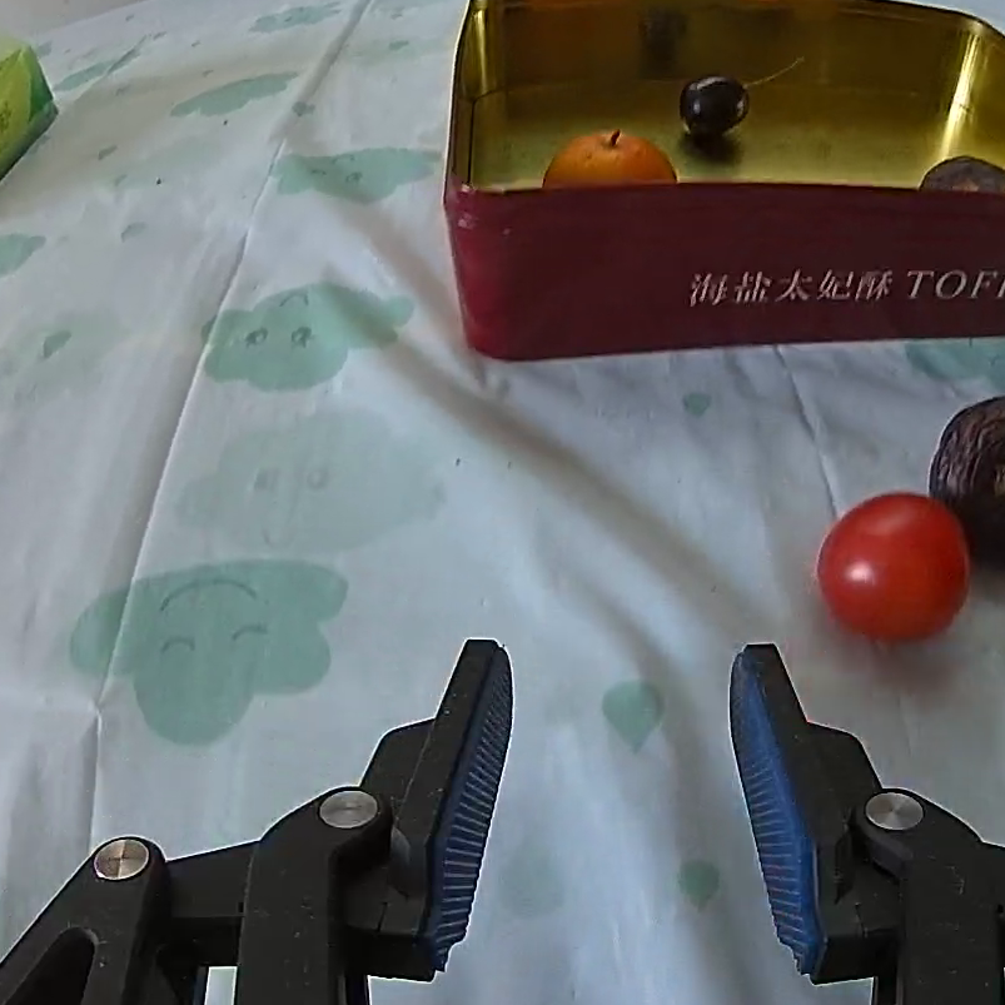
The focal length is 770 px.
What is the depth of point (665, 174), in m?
0.22
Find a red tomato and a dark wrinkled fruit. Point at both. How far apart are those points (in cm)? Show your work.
Red tomato: pixel (894, 556), depth ≈ 14.0 cm
Dark wrinkled fruit: pixel (1004, 471), depth ≈ 15.5 cm
Gap in the image plane ≈ 3.6 cm
Depth gap = 15.5 - 14.0 = 1.5 cm
Straight-line distance = √(gap in the image plane² + depth gap²) = √(3.6² + 1.5²) = 3.9 cm
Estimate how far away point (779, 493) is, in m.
0.18
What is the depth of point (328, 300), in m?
0.22
